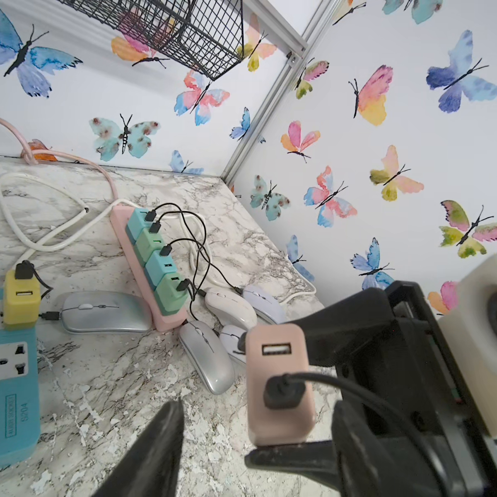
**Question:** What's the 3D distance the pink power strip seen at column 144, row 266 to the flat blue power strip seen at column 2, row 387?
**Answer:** 21.1 cm.

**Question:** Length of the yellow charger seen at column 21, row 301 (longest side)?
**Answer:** 6.6 cm.

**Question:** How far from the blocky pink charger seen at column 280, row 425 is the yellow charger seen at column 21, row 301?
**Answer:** 28.0 cm.

